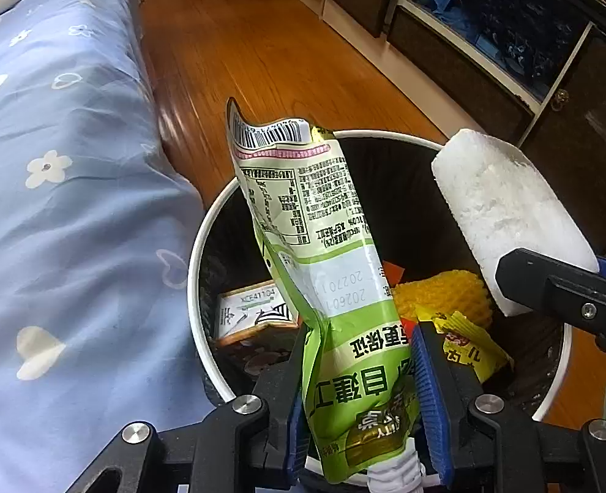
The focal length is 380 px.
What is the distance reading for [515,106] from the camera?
0.81 m

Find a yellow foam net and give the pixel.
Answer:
(439,293)

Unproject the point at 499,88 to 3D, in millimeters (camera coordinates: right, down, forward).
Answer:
(474, -397, 825)

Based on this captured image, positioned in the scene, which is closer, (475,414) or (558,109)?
(475,414)

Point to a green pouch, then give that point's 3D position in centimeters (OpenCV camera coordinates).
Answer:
[320, 247], at (0.5, 0.0, 12.3)

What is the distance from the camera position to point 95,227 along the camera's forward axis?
0.709ft

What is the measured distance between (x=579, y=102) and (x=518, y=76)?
0.587ft

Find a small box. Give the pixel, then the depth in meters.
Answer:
[250, 312], 0.188 meters

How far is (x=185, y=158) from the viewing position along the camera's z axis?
0.89 meters

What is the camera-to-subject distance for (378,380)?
0.11 meters

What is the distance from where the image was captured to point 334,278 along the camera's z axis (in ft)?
0.39

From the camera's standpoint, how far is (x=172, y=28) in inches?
49.16

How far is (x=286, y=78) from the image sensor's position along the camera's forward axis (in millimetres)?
1113

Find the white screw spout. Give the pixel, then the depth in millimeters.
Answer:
(401,489), 97 millimeters

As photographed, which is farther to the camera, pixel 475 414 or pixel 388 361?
pixel 388 361

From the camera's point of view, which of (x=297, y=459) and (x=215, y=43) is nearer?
(x=297, y=459)

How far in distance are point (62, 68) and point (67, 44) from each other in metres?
0.07

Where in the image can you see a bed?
(14, 186)

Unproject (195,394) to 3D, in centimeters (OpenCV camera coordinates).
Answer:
(-5.4, 7.1, 17.7)

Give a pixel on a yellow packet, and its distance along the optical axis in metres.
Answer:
(470, 348), 0.205 metres

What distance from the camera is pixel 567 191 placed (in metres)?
0.79

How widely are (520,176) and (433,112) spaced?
3.249 ft
